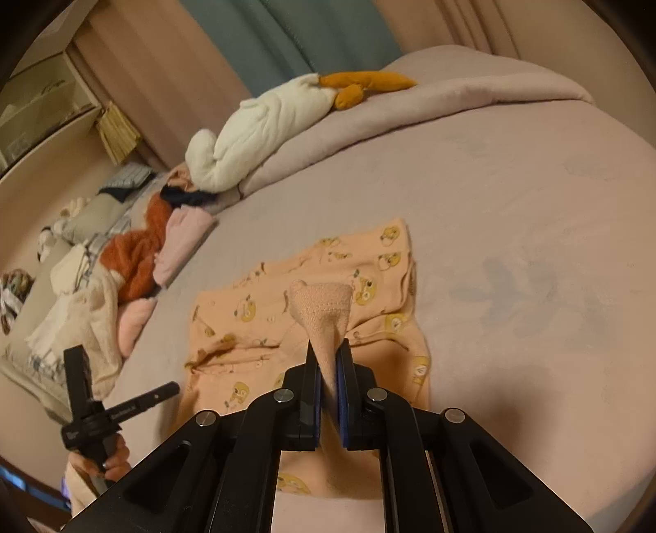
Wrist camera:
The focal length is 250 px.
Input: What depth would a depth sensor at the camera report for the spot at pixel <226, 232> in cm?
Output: 61.6
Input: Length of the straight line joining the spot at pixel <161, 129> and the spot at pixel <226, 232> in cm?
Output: 127.9
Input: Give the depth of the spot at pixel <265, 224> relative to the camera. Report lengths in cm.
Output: 51.7
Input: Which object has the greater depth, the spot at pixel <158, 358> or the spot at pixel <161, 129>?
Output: spot at pixel <161, 129>
